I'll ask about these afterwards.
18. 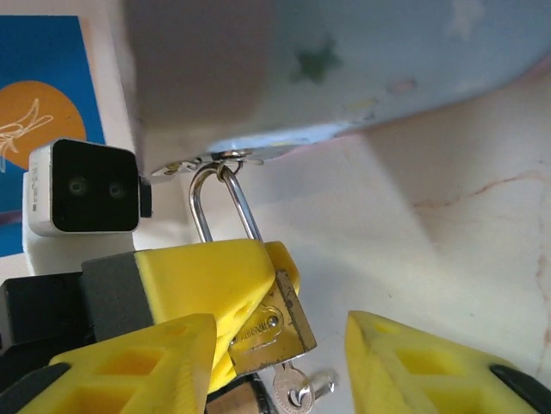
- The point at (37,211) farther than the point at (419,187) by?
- About 4.4 cm
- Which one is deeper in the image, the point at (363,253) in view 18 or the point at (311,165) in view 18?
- The point at (311,165) in view 18
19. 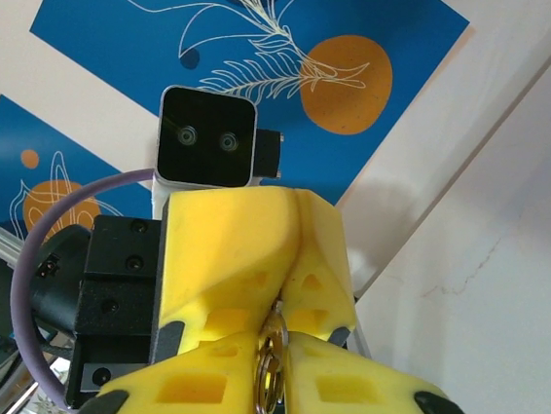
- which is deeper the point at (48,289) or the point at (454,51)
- The point at (454,51)
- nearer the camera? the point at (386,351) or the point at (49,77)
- The point at (386,351)
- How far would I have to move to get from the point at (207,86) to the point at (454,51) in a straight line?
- About 41.7 cm
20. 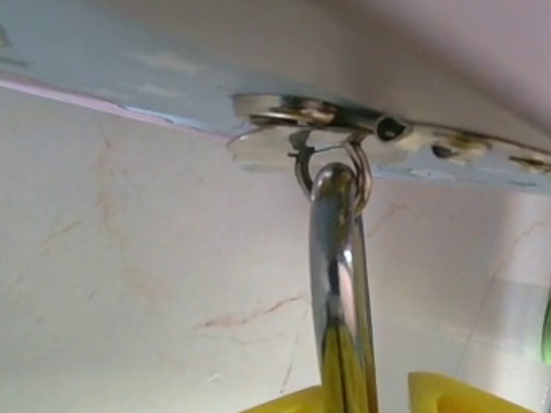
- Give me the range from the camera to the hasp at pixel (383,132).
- About 6.7 cm
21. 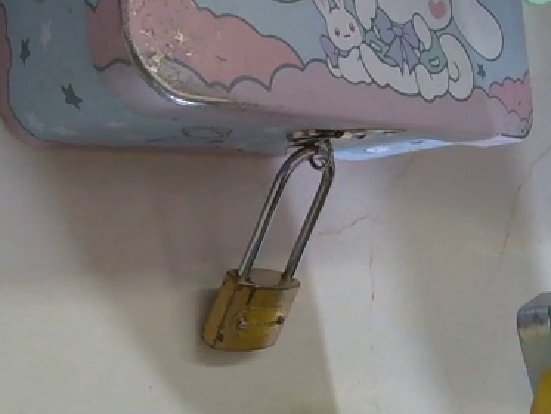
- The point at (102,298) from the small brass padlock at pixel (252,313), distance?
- About 4.8 cm
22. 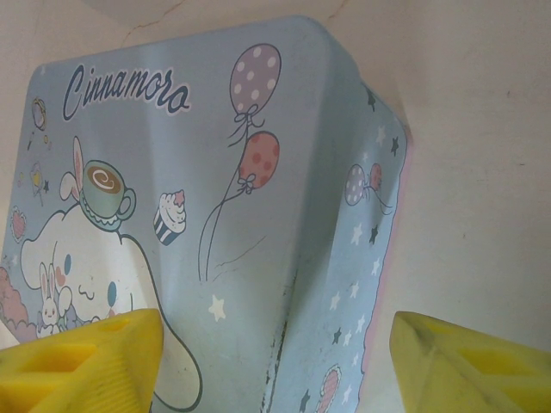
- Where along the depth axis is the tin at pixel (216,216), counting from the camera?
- About 8.4 cm
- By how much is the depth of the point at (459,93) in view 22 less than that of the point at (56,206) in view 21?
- 4.4 cm
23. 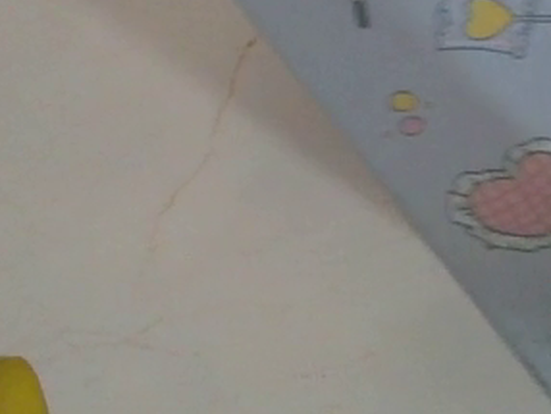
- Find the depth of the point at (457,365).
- About 18.2 cm
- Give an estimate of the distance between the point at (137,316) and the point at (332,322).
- About 5.7 cm
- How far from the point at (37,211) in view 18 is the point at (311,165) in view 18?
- About 12.1 cm
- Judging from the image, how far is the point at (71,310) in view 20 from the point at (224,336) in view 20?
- About 4.0 cm
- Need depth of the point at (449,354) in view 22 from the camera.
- About 6.7 cm
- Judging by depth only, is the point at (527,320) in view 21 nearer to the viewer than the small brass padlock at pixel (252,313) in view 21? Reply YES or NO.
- YES
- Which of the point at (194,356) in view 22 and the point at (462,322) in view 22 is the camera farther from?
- The point at (462,322) in view 22
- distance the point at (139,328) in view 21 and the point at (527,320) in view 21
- About 11.4 cm
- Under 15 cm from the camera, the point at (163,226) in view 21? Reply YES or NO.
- NO
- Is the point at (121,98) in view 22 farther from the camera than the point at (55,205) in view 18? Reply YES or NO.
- NO
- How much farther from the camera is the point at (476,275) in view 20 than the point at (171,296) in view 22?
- 17.8 cm
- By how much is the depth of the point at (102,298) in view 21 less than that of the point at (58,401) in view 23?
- 5.6 cm
